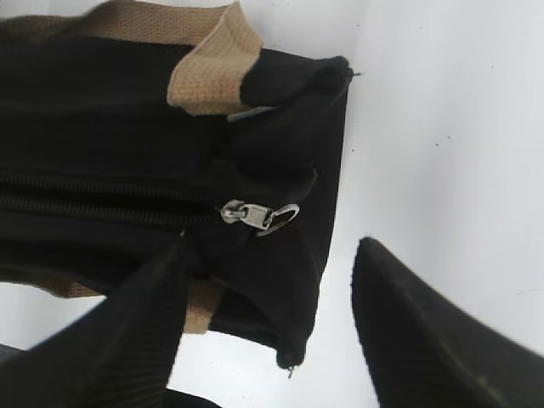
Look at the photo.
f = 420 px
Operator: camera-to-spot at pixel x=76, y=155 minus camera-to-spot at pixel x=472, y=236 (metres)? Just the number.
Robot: -0.175
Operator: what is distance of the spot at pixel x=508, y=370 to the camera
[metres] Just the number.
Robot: 0.063
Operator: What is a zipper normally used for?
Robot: It is used to open and close an opening in fabric.
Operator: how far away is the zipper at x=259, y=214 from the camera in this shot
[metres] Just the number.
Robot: 0.160
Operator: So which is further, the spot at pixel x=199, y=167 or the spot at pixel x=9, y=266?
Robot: spot at pixel x=9, y=266
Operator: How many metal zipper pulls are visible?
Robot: Just one.
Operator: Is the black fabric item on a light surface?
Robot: Yes, it is.
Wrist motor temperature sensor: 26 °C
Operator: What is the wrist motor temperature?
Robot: The wrist motor temperature is 26 °C.
